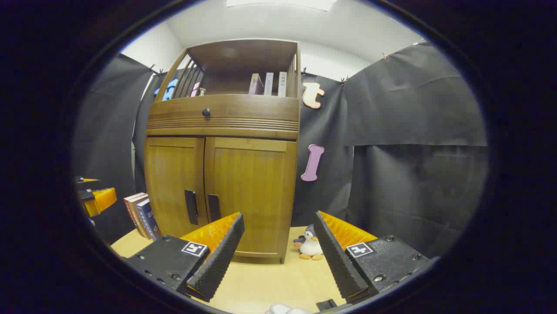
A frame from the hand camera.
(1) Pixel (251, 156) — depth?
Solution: 15.7 in
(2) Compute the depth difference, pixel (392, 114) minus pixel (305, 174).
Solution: -18.1 in
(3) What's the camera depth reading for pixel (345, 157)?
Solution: 41.0 in
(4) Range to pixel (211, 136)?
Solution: 14.9 in
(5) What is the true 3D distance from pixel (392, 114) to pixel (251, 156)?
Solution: 32.0 in
